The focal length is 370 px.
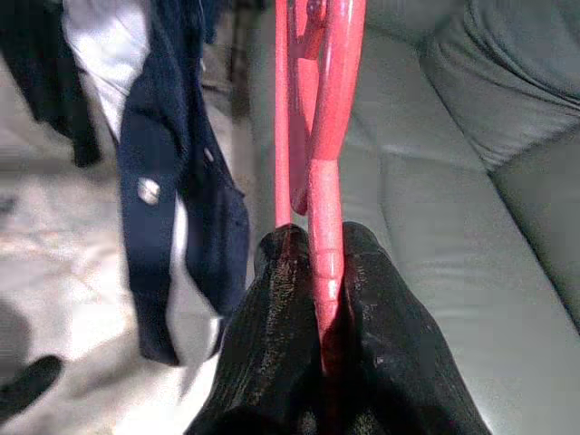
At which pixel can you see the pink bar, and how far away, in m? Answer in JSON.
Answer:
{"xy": [325, 227], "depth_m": 0.068}

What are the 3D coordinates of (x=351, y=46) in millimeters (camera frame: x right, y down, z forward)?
(10, -27, 60)

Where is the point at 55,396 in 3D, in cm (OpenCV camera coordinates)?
(-45.3, 35.4, 70.9)

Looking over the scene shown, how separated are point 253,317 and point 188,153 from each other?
196 millimetres

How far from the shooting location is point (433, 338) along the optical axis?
0.060m

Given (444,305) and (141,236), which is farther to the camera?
(444,305)

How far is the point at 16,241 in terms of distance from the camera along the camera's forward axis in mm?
876

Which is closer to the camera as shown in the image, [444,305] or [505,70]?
[444,305]

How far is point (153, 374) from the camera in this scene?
76.9cm

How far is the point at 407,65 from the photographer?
98.9 cm

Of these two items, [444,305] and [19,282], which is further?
[19,282]

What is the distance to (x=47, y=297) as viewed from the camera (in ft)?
2.680

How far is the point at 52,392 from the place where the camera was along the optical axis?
710mm

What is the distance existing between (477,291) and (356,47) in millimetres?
605

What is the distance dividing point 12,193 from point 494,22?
1271 millimetres

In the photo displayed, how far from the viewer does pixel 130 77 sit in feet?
0.802

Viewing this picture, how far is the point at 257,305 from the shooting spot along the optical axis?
6.3 centimetres

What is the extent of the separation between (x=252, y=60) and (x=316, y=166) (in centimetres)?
90.9
